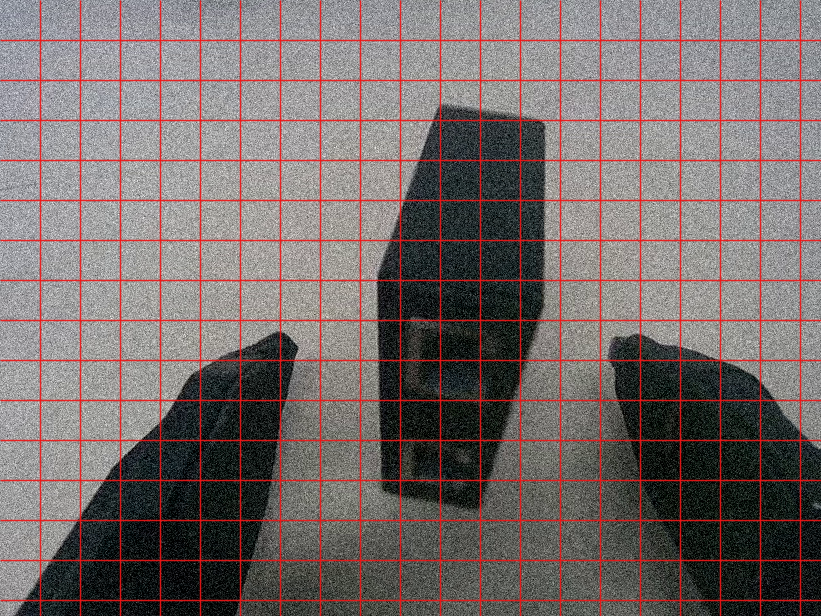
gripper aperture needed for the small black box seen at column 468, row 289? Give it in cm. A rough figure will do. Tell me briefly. 2 cm
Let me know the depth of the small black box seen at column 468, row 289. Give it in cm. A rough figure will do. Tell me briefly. Estimated at 6 cm.
